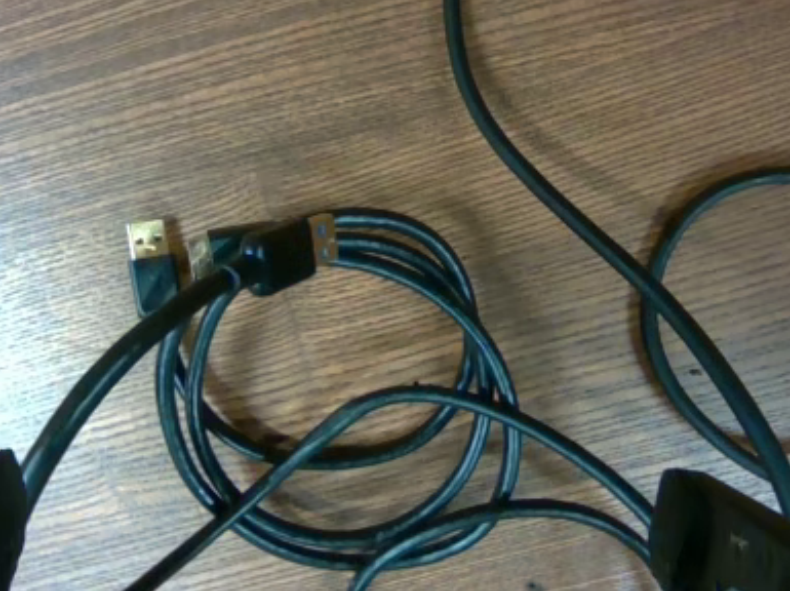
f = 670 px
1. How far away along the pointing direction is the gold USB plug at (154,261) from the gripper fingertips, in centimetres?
The gold USB plug at (154,261): 12.5 centimetres.
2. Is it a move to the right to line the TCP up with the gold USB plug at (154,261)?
no
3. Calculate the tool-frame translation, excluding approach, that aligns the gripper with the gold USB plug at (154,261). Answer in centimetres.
Go 6.4 centimetres left and 2.0 centimetres down.
